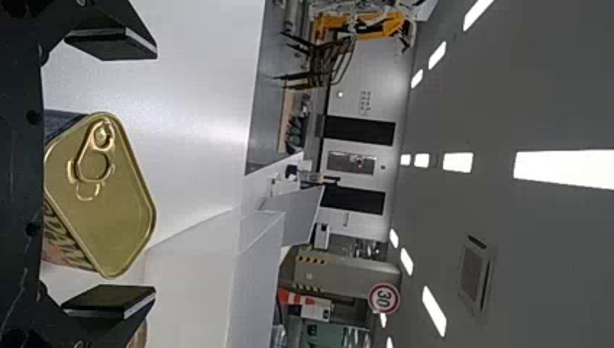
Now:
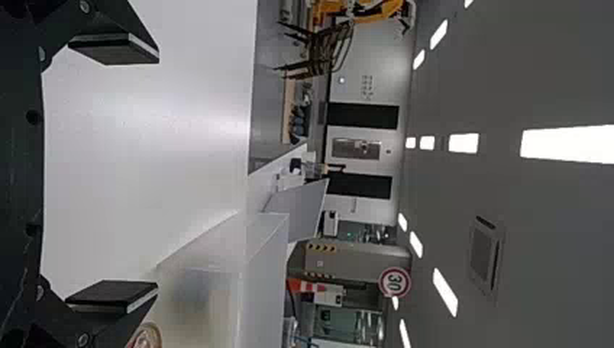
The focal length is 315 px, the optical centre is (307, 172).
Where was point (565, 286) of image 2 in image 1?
[554, 309]
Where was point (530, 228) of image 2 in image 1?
[521, 249]
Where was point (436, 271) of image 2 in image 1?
[426, 289]
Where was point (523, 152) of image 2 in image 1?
[516, 174]
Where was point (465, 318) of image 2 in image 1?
[453, 338]
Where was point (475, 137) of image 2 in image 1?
[470, 156]
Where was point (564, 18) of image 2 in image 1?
[558, 45]
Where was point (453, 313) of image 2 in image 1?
[442, 333]
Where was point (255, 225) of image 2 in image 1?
[250, 220]
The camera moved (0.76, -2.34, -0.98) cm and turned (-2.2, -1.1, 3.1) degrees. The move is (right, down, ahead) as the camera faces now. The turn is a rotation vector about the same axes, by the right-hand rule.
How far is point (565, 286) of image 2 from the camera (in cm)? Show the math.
In image 1: (554, 309)
Lens distortion: small
Without the rotation = (554, 309) rotated by (2.2, 1.1, -3.1) degrees = (567, 283)
Disparity in y = 283 - 286 = -3 px, too small to triangulate
Estimated depth ≈ 242.7 cm
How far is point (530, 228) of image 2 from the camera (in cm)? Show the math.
In image 1: (521, 249)
Lens distortion: small
Without the rotation = (521, 249) rotated by (2.2, 1.1, -3.1) degrees = (532, 225)
Disparity in y = 225 - 228 = -3 px, too small to triangulate
Estimated depth ≈ 293.8 cm
